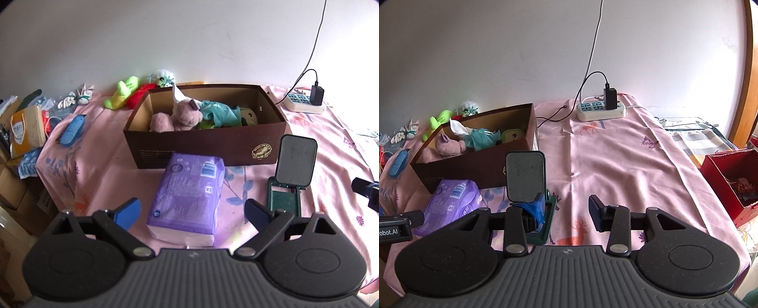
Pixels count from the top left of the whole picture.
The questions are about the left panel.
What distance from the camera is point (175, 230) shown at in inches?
8.85

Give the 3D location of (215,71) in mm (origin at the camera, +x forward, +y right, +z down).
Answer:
(691, 87, -366)

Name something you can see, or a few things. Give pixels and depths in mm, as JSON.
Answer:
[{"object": "pink printed cloth", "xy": [331, 166], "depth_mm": 344}, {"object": "dark brown cardboard box", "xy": [205, 147], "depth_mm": 324}]

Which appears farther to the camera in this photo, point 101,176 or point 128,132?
point 101,176

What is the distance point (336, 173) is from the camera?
32.7 centimetres

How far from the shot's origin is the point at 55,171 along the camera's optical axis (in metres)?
0.454

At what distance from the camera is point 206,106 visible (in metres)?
0.383

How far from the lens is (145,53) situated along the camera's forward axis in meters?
0.645

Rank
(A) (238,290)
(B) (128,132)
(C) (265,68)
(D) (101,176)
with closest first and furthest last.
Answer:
(A) (238,290) < (B) (128,132) < (D) (101,176) < (C) (265,68)

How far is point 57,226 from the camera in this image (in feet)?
0.219

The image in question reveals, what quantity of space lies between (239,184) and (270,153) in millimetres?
91

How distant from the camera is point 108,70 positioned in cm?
69.6

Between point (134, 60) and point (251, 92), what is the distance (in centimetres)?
53.9

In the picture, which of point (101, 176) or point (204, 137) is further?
point (101, 176)

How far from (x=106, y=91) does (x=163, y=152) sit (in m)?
0.667

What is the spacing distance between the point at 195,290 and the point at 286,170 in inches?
10.52

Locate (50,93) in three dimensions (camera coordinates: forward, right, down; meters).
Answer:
(0.760, -0.900, -0.391)

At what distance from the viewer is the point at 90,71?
0.692 meters
